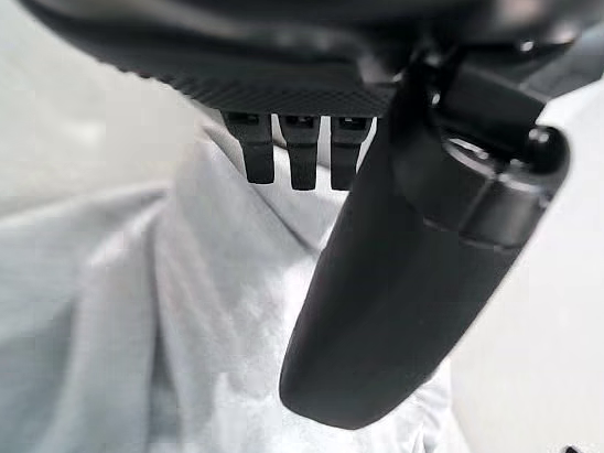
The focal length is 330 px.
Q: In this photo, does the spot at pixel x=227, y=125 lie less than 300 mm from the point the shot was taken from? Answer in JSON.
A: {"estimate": true}
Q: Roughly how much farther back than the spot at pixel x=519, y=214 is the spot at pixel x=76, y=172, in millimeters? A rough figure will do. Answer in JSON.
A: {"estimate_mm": 159}
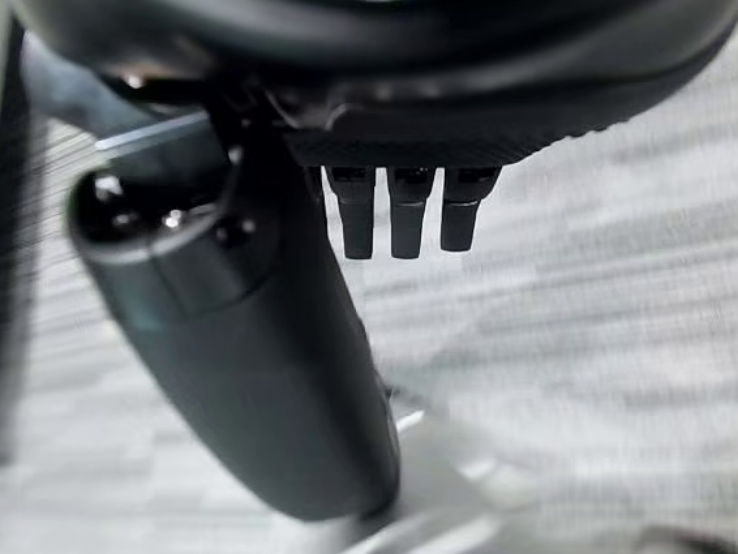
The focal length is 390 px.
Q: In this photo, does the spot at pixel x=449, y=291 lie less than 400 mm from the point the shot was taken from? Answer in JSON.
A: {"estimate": false}
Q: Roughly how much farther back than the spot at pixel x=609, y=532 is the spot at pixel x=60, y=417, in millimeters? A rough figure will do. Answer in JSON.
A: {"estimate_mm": 478}
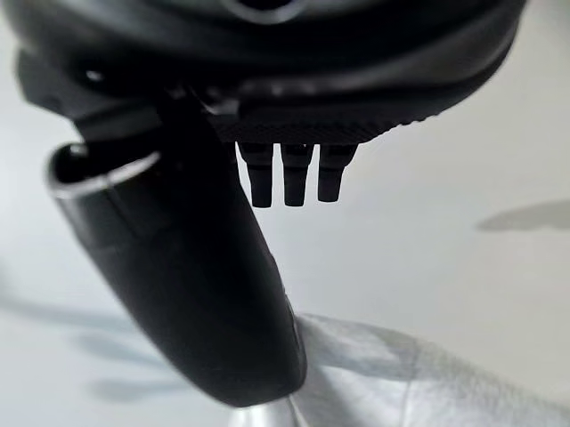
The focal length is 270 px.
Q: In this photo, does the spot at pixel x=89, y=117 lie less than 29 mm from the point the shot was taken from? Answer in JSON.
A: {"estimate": false}
